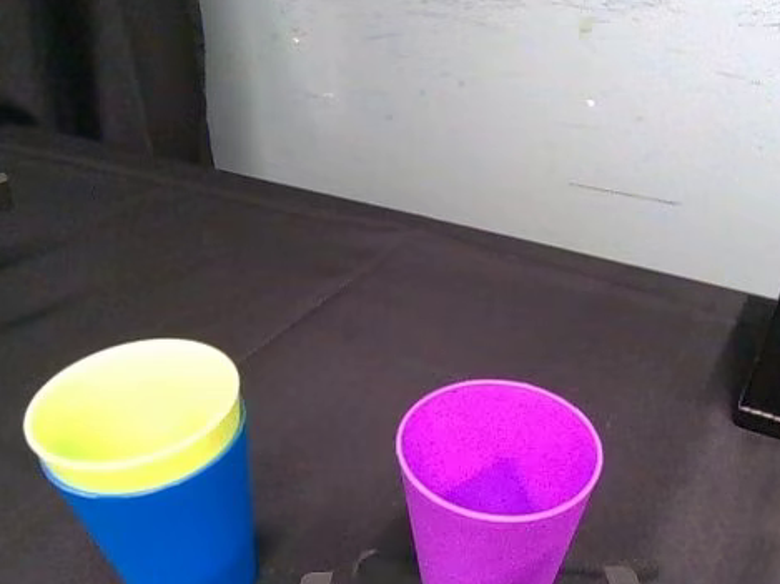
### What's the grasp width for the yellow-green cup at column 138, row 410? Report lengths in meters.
Around 0.058 meters, I'd say.

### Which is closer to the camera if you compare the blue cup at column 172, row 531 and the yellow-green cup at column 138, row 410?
The blue cup sits closer.

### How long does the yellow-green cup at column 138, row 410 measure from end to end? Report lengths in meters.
That's around 0.099 meters.

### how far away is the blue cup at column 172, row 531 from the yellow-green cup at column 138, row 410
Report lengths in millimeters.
Just about 55 millimeters.

